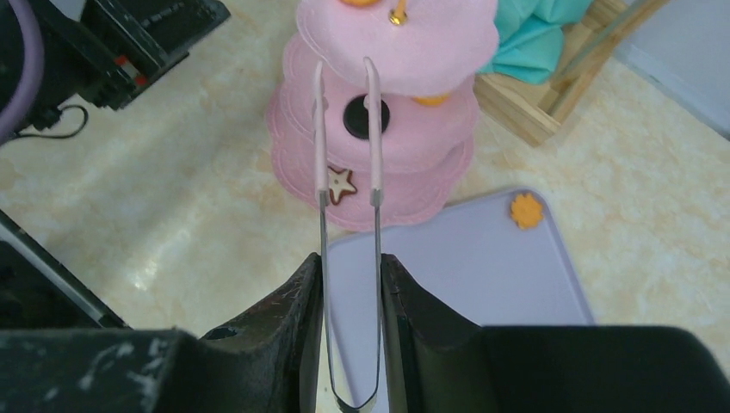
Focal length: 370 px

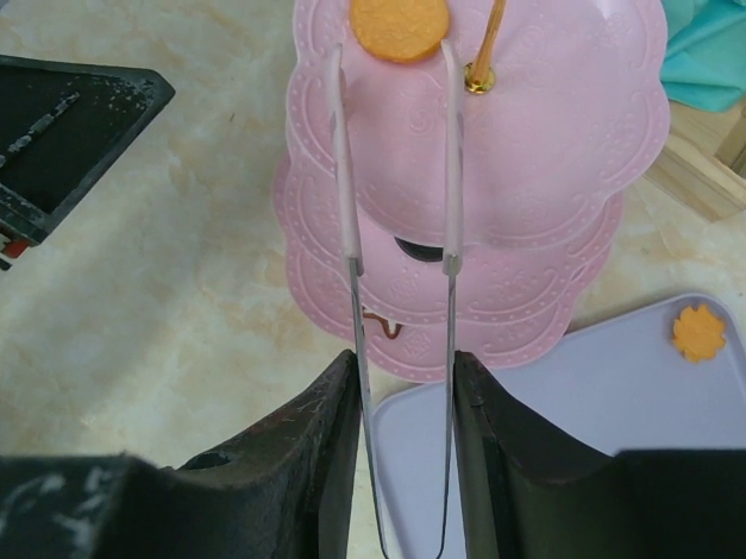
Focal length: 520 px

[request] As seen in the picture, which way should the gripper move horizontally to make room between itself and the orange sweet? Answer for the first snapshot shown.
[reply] Left
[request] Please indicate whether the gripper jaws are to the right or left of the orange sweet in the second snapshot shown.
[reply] Left
